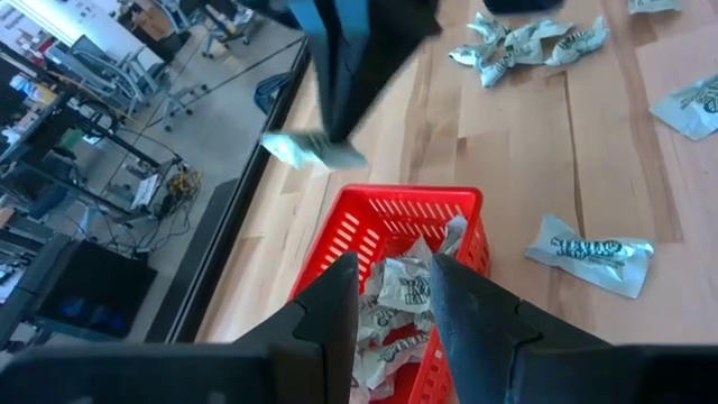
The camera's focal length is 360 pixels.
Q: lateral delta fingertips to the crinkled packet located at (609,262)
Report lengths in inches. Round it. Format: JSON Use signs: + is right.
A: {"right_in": 5}
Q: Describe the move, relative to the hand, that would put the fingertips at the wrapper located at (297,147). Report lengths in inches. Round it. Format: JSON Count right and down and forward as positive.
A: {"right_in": -2, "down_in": -1, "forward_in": 3}
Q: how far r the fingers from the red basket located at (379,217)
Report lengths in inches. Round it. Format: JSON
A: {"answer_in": 7}
